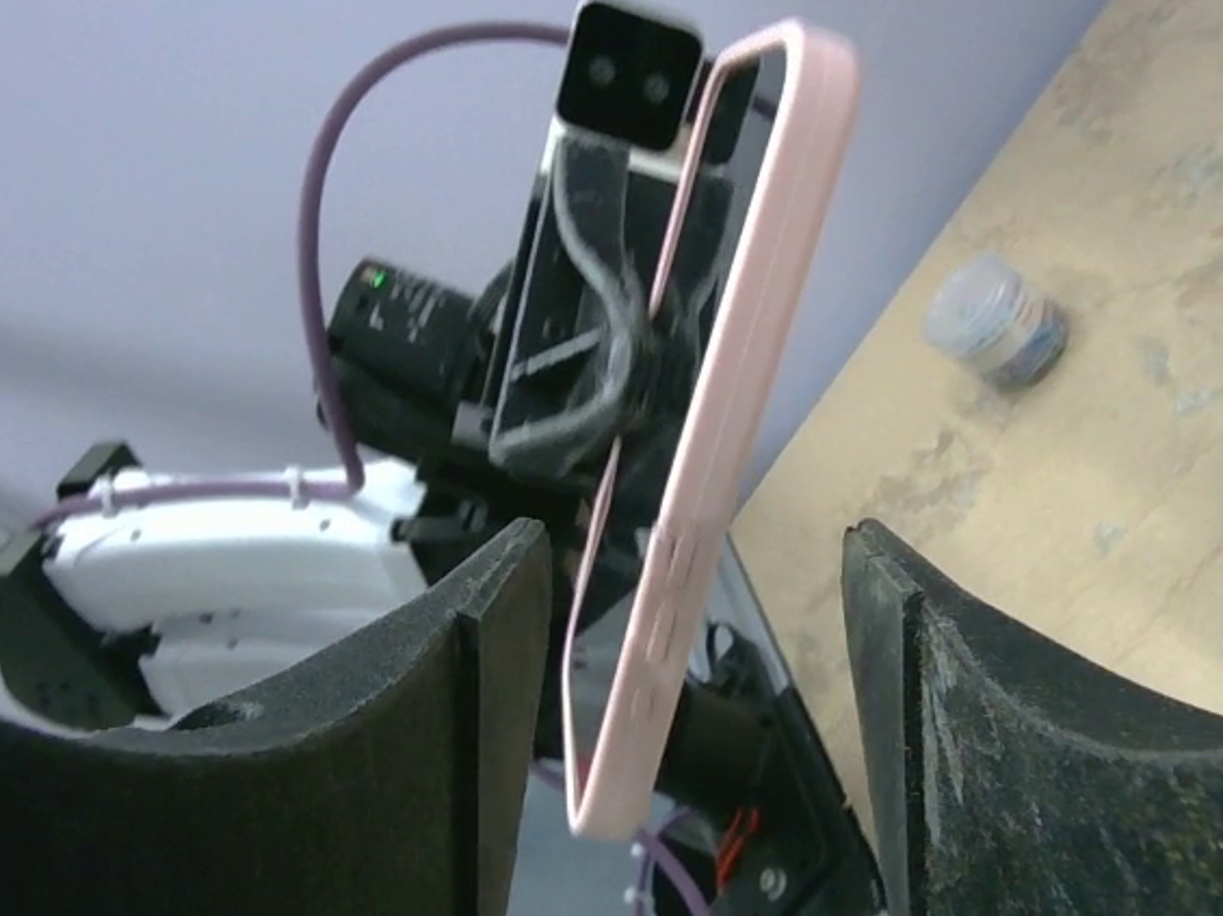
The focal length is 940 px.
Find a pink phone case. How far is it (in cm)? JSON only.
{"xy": [812, 131], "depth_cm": 14.3}
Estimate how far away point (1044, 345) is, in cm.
49.6
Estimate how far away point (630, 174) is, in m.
0.276
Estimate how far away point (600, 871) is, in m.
0.626
